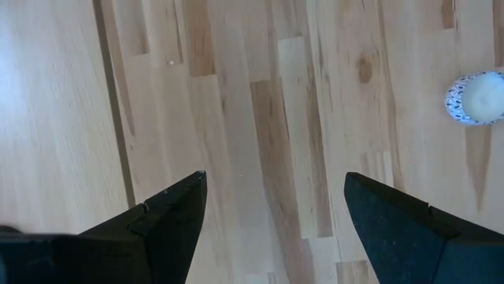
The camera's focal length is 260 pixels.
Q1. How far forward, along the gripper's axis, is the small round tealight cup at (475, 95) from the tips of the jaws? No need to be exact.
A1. 20 centimeters

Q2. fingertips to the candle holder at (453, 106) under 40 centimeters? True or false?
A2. true

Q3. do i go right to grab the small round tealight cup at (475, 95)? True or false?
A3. true

